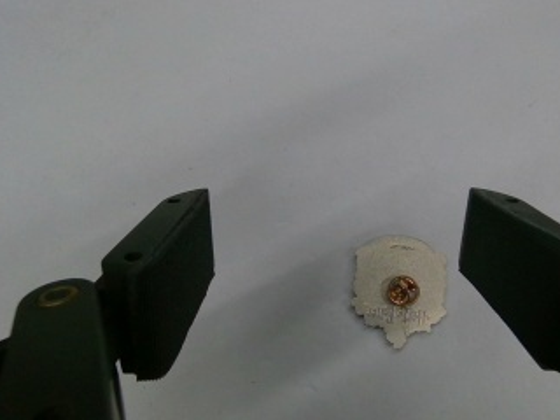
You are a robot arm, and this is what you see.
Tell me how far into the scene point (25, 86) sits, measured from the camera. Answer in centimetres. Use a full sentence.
Point (25, 86) lies at roughly 17.3 centimetres from the camera.
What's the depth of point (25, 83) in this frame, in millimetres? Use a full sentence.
From the viewpoint of this photo, point (25, 83) is 173 millimetres away.
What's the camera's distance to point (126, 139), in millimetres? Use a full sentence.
Along the camera's viewing axis, point (126, 139) is 164 millimetres out.
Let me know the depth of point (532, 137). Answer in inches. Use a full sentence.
From the lens, point (532, 137) is about 6.1 inches away.
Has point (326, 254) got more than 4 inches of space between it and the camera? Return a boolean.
true
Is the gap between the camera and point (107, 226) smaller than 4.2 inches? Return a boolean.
false
